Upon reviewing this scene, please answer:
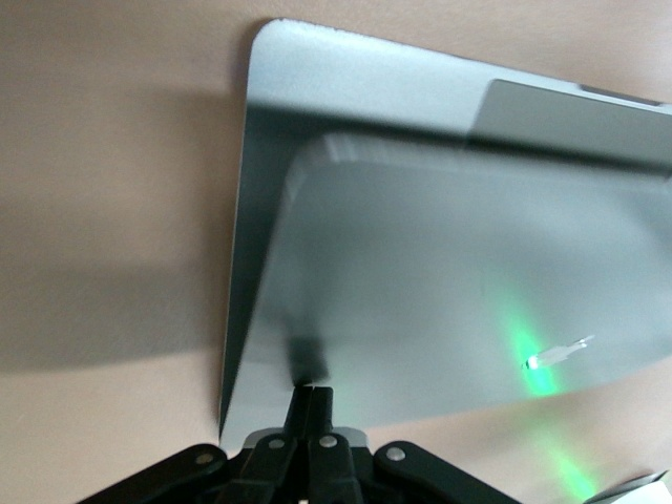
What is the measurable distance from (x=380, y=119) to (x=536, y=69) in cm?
6.4

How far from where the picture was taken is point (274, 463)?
107 millimetres

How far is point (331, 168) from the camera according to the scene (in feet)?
0.465

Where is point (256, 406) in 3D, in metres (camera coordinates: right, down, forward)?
(-0.043, 0.078, 0.211)

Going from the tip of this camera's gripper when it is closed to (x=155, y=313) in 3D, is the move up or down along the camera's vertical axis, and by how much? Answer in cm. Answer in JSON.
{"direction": "up", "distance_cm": 3.9}

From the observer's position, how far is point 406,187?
155 mm

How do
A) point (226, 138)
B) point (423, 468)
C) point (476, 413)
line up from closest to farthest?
1. point (423, 468)
2. point (226, 138)
3. point (476, 413)

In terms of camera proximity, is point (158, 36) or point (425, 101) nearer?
point (158, 36)

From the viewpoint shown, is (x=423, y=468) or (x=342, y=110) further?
(x=342, y=110)

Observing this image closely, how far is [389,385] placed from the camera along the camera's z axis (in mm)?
236

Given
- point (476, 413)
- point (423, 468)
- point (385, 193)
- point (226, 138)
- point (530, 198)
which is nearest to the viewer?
point (423, 468)

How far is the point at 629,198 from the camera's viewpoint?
0.660 ft

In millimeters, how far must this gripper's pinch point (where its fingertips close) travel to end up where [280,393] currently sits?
50

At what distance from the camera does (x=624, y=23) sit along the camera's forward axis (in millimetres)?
150

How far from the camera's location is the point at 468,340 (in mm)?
233

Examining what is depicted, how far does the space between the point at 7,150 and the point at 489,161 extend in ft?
0.527

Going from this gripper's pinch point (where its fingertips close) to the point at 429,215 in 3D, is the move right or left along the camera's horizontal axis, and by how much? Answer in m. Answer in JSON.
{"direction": "right", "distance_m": 0.047}

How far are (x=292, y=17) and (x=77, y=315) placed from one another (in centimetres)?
12.9

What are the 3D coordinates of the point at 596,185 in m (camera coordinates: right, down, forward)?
(0.120, -0.033, 0.188)

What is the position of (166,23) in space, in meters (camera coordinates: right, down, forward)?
(-0.046, -0.062, 0.107)

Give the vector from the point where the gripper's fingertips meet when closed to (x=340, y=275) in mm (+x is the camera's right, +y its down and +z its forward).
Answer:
(11, -54, 7)

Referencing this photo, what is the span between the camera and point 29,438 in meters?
0.181

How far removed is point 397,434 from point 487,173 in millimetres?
197

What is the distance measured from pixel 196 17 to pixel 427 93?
7.6cm

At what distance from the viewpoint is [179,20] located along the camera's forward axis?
0.107 meters

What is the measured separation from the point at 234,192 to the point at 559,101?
13.0 centimetres
